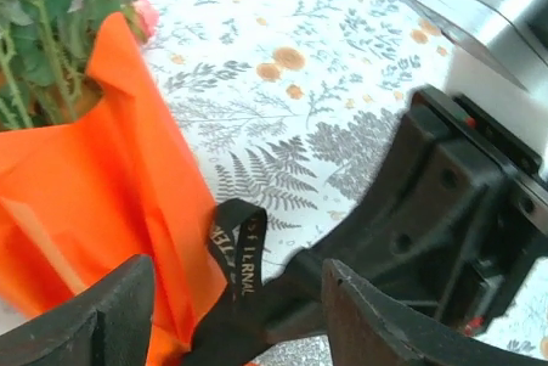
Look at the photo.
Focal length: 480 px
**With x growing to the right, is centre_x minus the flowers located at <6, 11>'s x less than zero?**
No.

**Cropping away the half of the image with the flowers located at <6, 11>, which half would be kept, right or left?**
Right.

